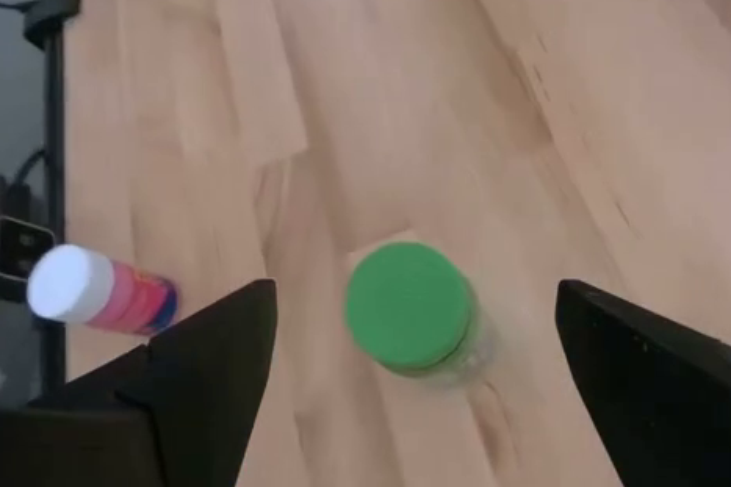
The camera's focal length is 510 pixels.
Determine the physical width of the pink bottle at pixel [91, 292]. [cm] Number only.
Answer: 4
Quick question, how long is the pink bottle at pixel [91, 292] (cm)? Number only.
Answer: 8
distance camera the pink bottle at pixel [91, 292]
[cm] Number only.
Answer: 25
